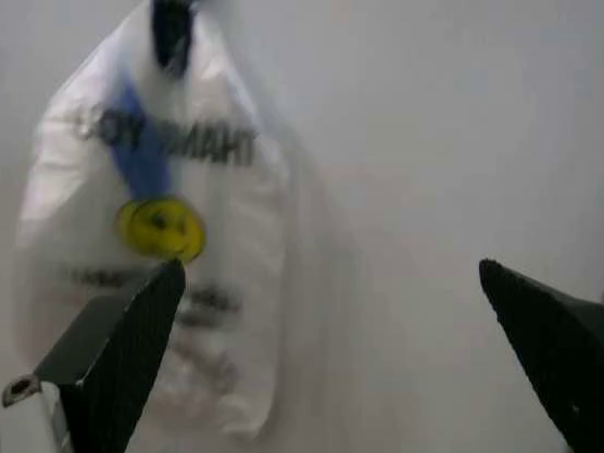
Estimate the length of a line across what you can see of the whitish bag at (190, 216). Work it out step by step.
Physical size ≈ 30.6 cm
Edge pixels: (23, 204), (284, 224)
Size in pixels = sqrt((284 - 23)^2 + (224 - 204)^2) = 262 px
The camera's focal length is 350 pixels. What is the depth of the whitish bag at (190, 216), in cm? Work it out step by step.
Depth = focal length * physical size / size in pixels = 350 * 30.6 / 262 = 40.9 cm
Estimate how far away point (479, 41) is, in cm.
36.8
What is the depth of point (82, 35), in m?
0.451
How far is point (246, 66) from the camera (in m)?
0.417
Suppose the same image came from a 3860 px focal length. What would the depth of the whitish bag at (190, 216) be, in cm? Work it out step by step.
Depth = focal length * physical size / size in pixels = 3860 * 30.6 / 262 = 450.8 cm
